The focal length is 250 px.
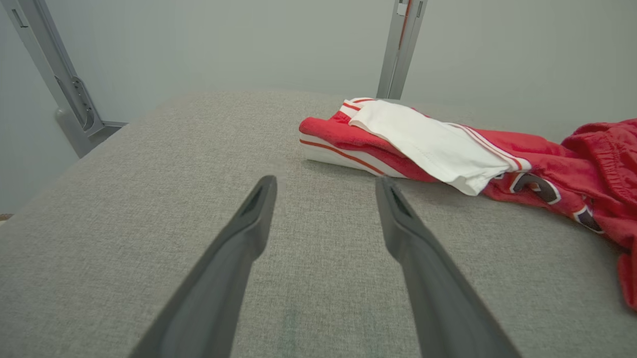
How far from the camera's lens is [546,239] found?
0.202m

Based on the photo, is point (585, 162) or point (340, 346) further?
point (585, 162)

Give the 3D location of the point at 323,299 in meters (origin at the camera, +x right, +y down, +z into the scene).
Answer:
(0.004, 0.079, 0.164)

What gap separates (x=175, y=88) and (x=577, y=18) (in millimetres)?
1109

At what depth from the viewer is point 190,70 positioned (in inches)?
28.64

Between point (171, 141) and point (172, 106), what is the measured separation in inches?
4.80

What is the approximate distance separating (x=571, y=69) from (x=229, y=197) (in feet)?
3.000

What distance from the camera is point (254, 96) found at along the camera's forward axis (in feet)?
1.315

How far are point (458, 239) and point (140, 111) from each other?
1003 mm

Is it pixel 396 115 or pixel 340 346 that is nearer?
pixel 340 346

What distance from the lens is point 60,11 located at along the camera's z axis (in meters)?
0.642

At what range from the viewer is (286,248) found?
0.187 m

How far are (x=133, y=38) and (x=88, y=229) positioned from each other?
2.450ft

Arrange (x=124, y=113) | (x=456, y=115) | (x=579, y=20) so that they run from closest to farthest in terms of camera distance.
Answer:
(x=456, y=115)
(x=579, y=20)
(x=124, y=113)

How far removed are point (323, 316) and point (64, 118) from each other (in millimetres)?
786

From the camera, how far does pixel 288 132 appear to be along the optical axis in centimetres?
30.4

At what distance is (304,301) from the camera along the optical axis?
163 millimetres

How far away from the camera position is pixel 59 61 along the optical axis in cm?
72.2

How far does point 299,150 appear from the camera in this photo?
0.905ft

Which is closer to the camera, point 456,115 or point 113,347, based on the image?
point 113,347

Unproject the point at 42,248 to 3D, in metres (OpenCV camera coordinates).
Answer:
(-0.210, 0.054, 0.179)

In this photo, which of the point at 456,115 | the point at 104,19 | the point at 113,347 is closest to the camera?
the point at 113,347

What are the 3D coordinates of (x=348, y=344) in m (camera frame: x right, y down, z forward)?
(0.018, 0.098, 0.148)
